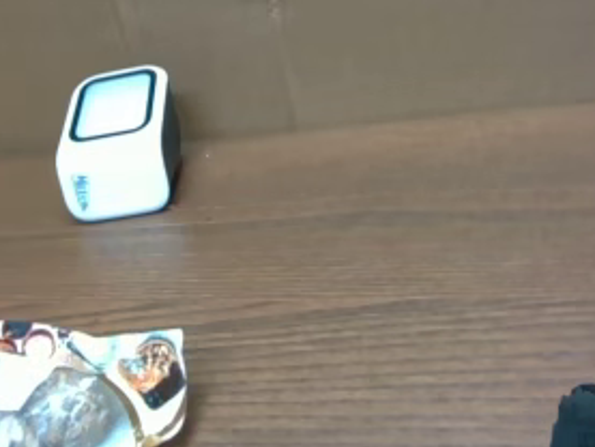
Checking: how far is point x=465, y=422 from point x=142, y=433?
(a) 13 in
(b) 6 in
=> b
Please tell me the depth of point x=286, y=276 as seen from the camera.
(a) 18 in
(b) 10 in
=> a
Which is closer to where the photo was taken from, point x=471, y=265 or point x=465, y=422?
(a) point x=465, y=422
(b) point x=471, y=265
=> a
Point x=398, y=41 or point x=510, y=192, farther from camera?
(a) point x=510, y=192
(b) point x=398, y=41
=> b
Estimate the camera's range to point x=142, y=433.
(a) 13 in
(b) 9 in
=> a
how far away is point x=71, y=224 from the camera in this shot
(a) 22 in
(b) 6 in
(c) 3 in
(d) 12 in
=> a
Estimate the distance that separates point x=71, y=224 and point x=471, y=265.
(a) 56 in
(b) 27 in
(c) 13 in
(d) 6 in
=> c
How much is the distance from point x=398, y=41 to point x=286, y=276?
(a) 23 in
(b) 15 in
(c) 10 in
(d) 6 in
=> c
